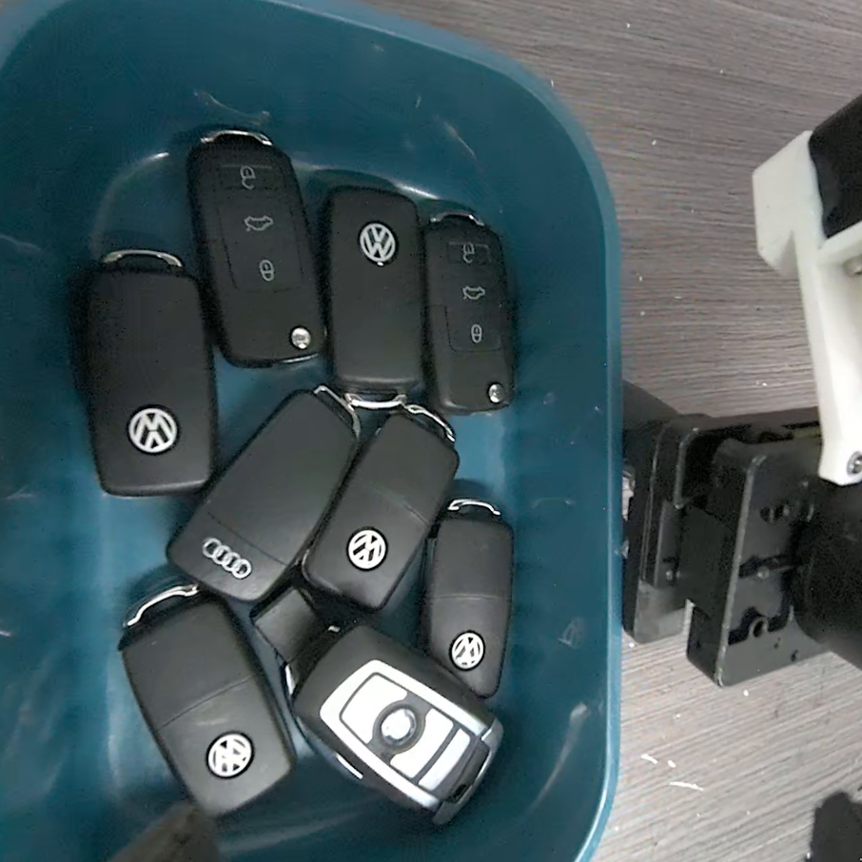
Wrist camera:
Which thirds line would the teal storage box at pixel 151,48 have to cross the centre of the frame to reach: left or right?
right

Suppose the planner mirrors the frame horizontally. Which side, right or left, holds the black car key at pixel 246,191?
right

